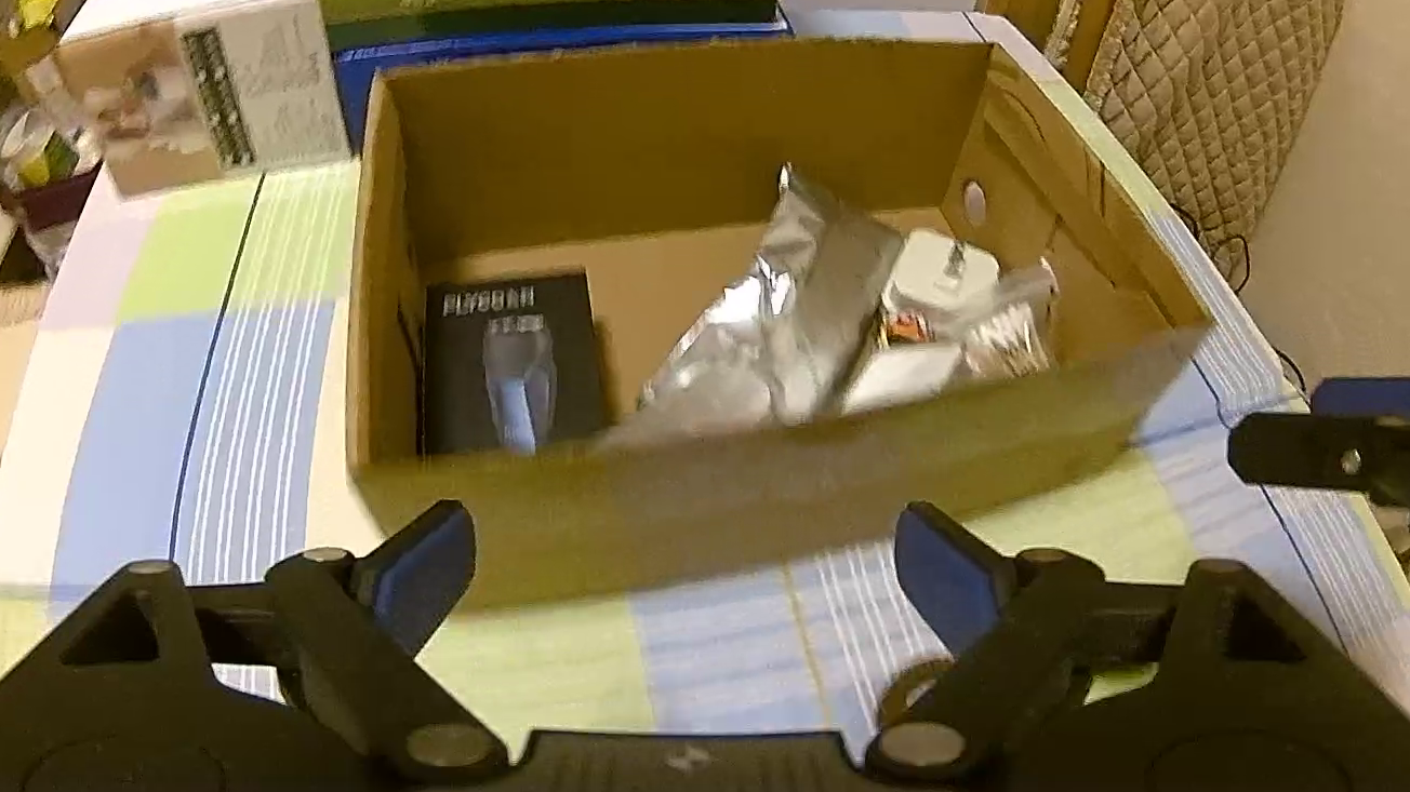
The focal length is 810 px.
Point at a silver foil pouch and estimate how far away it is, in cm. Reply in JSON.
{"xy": [772, 352], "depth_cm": 36.5}
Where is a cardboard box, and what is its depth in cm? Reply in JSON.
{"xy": [628, 168], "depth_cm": 42.5}
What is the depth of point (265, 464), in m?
0.355
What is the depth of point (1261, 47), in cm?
70.0
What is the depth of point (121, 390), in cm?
36.8
